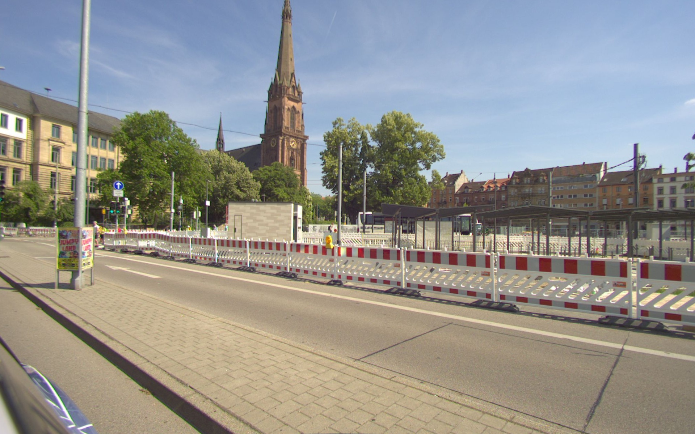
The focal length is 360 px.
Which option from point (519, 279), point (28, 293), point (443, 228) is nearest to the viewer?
point (28, 293)

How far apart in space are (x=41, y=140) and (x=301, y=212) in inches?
2473

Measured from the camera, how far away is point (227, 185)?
2689 inches

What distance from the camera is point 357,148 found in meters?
69.2

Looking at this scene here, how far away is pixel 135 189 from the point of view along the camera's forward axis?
2317 inches

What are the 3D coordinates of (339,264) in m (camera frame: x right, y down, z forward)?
(-0.12, 2.28, 17.33)

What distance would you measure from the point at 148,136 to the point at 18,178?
22.7 metres

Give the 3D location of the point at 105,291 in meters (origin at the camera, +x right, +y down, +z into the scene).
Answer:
(-4.73, 1.46, 7.20)

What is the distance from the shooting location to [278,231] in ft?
65.9

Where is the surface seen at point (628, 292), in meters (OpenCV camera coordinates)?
(7.36, 1.91, 9.30)

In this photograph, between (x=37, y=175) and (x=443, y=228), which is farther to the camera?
(x=37, y=175)

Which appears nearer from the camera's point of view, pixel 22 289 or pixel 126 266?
pixel 22 289

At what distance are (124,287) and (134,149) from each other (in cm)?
5845

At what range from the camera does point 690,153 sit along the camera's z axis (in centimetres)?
1032

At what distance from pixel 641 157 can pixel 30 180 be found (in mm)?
80954

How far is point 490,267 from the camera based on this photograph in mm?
7255

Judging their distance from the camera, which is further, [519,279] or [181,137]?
[181,137]

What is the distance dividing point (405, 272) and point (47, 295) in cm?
1114

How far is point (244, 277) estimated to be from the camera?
1098cm

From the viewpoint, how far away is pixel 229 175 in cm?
7174

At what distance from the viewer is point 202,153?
71.3 m

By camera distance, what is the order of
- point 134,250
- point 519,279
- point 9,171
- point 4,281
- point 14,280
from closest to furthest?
point 14,280 → point 4,281 → point 519,279 → point 134,250 → point 9,171

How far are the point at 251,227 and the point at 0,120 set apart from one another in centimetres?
6200
